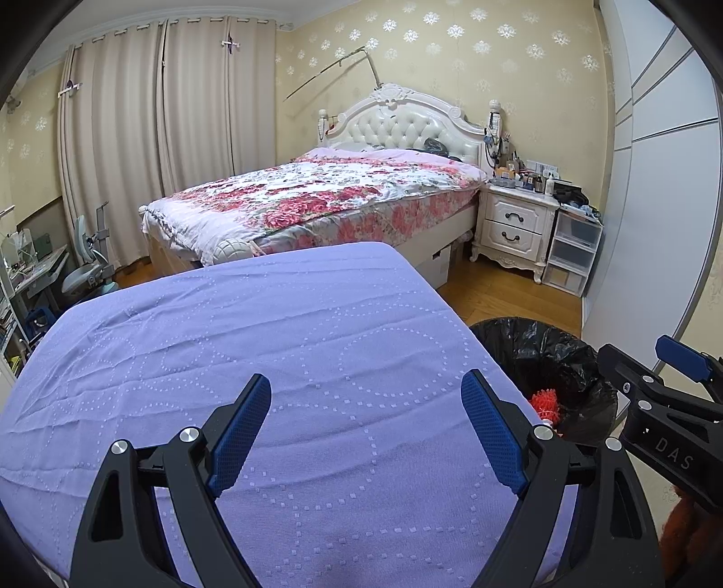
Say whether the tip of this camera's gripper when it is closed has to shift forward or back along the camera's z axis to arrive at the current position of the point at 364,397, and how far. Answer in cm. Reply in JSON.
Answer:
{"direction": "forward", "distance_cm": 9.0}

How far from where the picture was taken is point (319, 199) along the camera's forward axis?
0.799 m

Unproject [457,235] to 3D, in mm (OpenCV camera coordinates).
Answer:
(561, -417, 1584)

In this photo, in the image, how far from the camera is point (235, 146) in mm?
2384

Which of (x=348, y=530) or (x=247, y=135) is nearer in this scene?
(x=348, y=530)

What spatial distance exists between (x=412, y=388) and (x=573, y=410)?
1.081 ft

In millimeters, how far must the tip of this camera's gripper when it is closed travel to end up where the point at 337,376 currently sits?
116

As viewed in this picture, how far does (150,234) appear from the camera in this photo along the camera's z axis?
4.326 feet

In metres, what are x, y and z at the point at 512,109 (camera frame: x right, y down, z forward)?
(1.088, -1.445, 1.461)

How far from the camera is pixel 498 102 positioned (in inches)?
57.42

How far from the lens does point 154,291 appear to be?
0.385 metres

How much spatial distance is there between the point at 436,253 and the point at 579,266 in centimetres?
100.2

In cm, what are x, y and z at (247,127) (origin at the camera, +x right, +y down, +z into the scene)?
(-129.0, -193.7, 238.7)

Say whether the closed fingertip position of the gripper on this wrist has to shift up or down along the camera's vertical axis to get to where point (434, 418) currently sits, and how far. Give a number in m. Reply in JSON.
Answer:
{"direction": "down", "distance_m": 0.054}

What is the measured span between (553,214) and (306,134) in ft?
9.017

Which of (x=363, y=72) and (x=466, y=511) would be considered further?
(x=363, y=72)

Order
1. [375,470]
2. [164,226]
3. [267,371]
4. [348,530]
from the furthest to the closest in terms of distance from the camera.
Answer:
1. [164,226]
2. [267,371]
3. [375,470]
4. [348,530]

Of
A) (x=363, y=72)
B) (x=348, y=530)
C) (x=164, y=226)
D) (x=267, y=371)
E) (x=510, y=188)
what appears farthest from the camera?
(x=363, y=72)

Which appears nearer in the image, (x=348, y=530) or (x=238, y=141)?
(x=348, y=530)

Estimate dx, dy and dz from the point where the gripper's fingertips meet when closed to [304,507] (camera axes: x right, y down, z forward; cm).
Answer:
(-3.9, 9.8, 1.2)

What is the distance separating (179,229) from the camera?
721mm

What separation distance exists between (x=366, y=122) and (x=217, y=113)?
1.555m

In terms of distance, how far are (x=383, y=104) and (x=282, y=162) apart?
1489mm

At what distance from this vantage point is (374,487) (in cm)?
15.6

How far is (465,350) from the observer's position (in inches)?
10.16

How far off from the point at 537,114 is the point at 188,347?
2.308m

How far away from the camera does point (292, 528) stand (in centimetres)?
12.9
